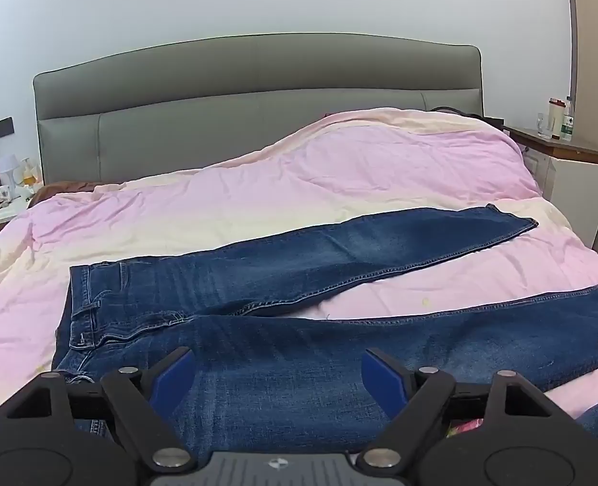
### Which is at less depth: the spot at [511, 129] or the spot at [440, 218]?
The spot at [440, 218]

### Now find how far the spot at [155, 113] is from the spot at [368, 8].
38.0 inches

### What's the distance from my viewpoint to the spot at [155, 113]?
44.9 inches

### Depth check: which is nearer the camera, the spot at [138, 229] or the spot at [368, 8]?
The spot at [138, 229]

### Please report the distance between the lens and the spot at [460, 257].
26.6 inches

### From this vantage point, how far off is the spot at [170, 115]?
45.2 inches

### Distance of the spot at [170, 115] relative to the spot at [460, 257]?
40.4 inches

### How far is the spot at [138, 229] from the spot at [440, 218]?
27.0 inches

